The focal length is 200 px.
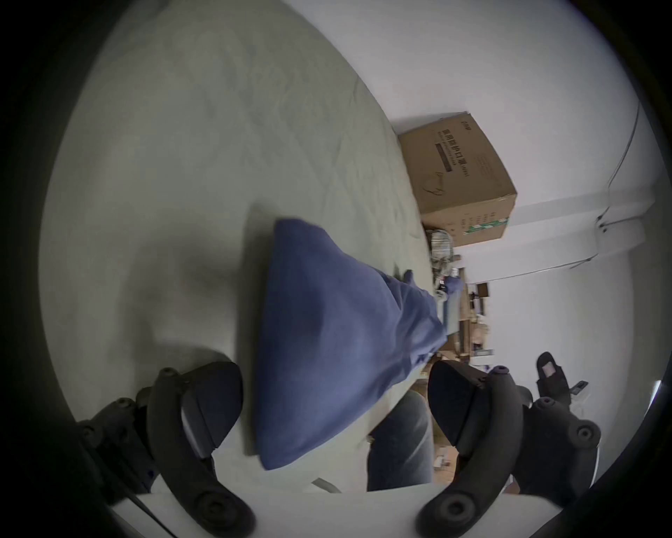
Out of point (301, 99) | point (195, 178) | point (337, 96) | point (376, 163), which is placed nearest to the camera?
point (195, 178)

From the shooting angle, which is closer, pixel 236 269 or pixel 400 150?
pixel 236 269

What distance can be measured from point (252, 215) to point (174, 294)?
0.204ft

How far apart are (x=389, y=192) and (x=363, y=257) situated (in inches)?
9.68

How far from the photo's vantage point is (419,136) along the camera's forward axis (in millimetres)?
922

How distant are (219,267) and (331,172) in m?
0.160

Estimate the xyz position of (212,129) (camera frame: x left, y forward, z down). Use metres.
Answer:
(0.075, 0.084, -0.085)

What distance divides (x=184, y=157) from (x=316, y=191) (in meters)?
0.113

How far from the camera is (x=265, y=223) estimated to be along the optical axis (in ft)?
0.376

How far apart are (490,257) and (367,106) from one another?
269.6 cm

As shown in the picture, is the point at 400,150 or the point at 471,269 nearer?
the point at 400,150

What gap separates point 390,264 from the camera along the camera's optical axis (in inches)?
12.04

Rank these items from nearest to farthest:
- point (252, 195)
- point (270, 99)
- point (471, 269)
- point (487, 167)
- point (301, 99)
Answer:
1. point (252, 195)
2. point (270, 99)
3. point (301, 99)
4. point (487, 167)
5. point (471, 269)

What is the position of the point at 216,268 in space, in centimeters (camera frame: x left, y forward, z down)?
(5.8, 8.5, 0.0)

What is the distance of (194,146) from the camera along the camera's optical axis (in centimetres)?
7.5

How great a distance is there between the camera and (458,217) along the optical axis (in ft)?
2.713

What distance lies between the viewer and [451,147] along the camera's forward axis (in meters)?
0.801

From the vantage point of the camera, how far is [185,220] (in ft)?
0.240

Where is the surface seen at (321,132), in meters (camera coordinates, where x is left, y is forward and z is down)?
(0.017, 0.195, -0.160)

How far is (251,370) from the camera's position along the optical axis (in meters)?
0.091

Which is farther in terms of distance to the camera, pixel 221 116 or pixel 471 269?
pixel 471 269

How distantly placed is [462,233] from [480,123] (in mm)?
745

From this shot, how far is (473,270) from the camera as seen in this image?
2.361 m
